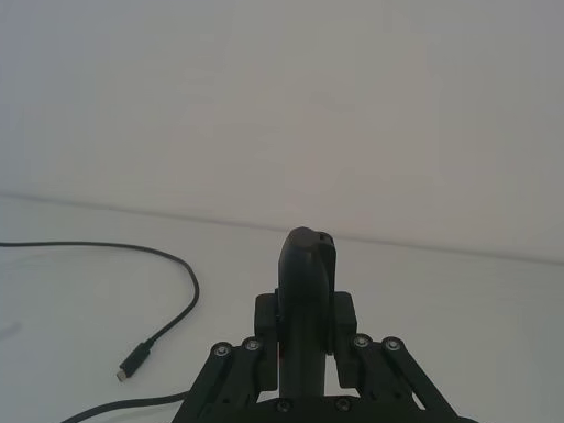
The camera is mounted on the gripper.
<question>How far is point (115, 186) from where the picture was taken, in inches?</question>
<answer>Around 25.1in</answer>
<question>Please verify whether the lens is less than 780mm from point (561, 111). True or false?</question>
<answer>True</answer>
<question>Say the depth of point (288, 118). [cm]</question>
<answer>Around 53.0cm</answer>
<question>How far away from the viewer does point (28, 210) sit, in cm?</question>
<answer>Around 60.9cm</answer>
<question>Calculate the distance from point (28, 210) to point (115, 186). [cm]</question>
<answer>Around 12.3cm</answer>
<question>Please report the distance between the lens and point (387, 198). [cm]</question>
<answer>Around 54.5cm</answer>
